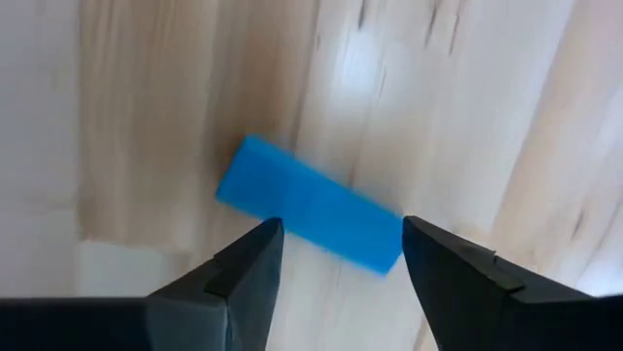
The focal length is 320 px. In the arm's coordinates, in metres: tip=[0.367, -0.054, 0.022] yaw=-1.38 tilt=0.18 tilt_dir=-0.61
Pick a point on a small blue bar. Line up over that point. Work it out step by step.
Small blue bar: at (311, 204)
Where the gripper would land: (336, 214)
Gap right in the image ≈ -0.010 m
Gap up in the image ≈ 0.004 m
Image right, in the arm's axes = (cos(yaw), sin(yaw)) = (cos(-1.38), sin(-1.38)) = (0.190, -0.982)
Image up, in the arm's axes = (-sin(yaw), cos(yaw)) = (0.982, 0.190)
Move = gap right · image right + gap up · image up = -0.010 · (0.190, -0.982) + 0.004 · (0.982, 0.190) = (0.002, 0.011) m
Goal = tip + move = (0.367, -0.054) + (0.002, 0.011) = (0.369, -0.043) m
Length of the move = √(0.002² + 0.011²) = 0.011 m
Lined up already (within 0.02 m)? 0.011 < 0.02, so yes
